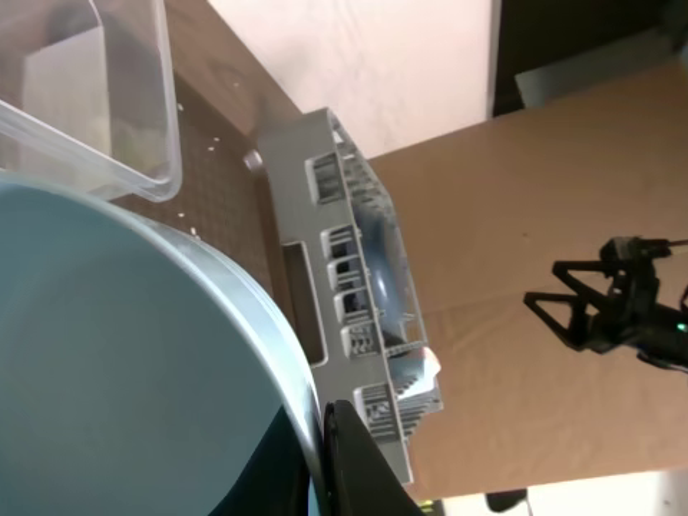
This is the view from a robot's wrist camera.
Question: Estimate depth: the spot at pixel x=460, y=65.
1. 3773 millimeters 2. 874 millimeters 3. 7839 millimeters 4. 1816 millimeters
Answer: 2. 874 millimeters

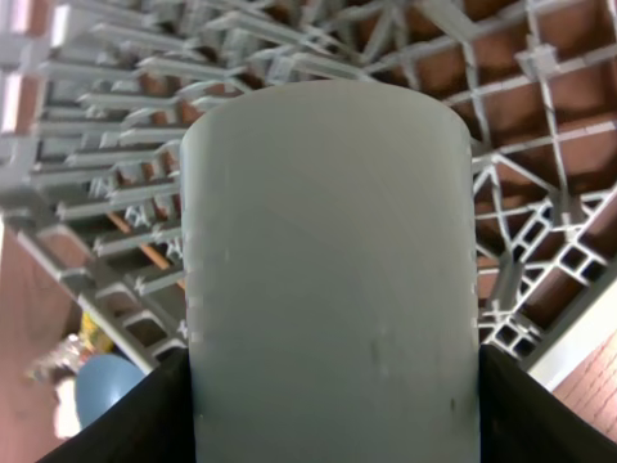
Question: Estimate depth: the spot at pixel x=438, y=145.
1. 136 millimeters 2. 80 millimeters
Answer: 2. 80 millimeters

